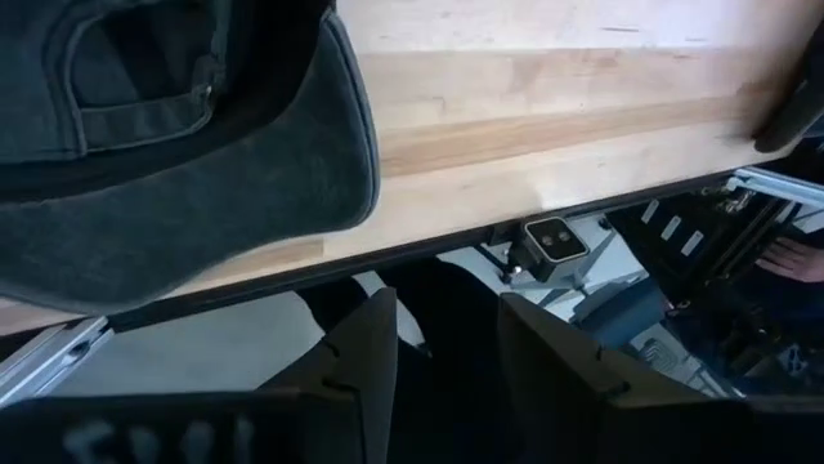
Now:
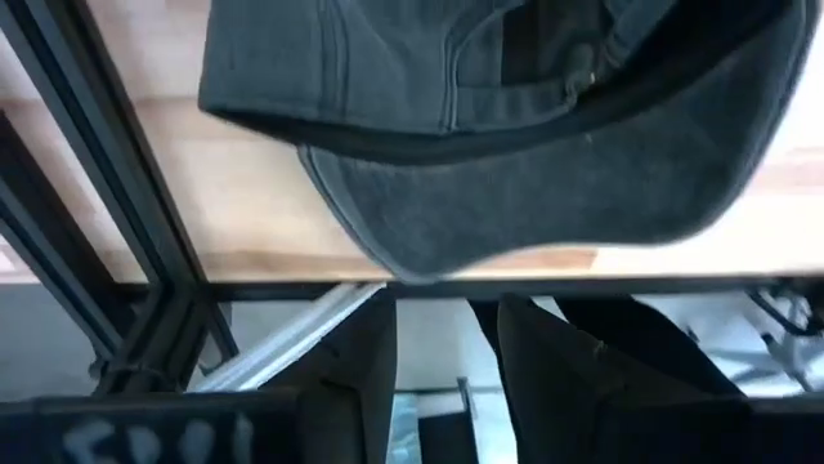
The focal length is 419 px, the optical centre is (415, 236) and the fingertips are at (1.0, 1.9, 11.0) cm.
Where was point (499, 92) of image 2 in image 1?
[135, 107]
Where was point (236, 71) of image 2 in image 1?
out of view
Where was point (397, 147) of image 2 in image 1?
[14, 179]
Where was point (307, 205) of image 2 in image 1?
out of view
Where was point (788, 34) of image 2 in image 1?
[330, 48]
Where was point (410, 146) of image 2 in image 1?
[32, 175]
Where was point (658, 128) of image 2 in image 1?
[294, 128]
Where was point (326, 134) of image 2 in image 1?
out of view
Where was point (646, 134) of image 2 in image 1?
[290, 134]
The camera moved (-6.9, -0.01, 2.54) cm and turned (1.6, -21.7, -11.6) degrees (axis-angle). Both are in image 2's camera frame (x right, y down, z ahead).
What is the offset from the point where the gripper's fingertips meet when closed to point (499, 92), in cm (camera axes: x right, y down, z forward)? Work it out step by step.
Match in image 1: (135, 107)
Lens distortion: small
With the camera's turn undone = (135, 107) rotated by (-1.6, 21.7, 11.6) degrees = (350, 106)
Disparity in x = 350 − 499 = -149 px
Pixels from centre = 350 − 415 = -65 px
Depth = (focal length × move right − pixels from centre × move ahead) ÷ disparity = (419 × (-6.9) − (-65) × 2.54) ÷ (-149) = (-2891.1 − (-165.1)) ÷ (-149) = -2726 ÷ (-149) = 18.3 cm
Right of the camera = (x − centre x) × depth ÷ focal length = (499 − 415) × 18.3 ÷ 419 = 3.7 cm
Down from the camera = (y − centre y) × depth ÷ focal length = (92 − 236) × 18.3 ÷ 419 = -6.3 cm
Offset = (right, down, depth) − fingertips = (3.7, -6.3, 18.3) − (1.0, 1.9, 11.0) = (2.7, -8.2, 7.3) cm
Would the fingertips close on that exact spot? no
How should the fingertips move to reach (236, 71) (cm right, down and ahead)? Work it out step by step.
Match in image 1: out of view, so can't triangulate
Depth ≈ 12.8 cm
Right of the camera = (x − centre x) × depth ÷ focal length = (236 − 415) × 12.8 ÷ 419 = -5.5 cm
Down from the camera = (y − centre y) × depth ÷ focal length = (71 − 236) × 12.8 ÷ 419 = -5.0 cm
Offset = (right, down, depth) − fingertips = (-5.5, -5.0, 12.8) − (1.0, 1.9, 11.0) = (-6.5, -6.9, 1.8) cm
Would the fingertips close on that exact spot? no
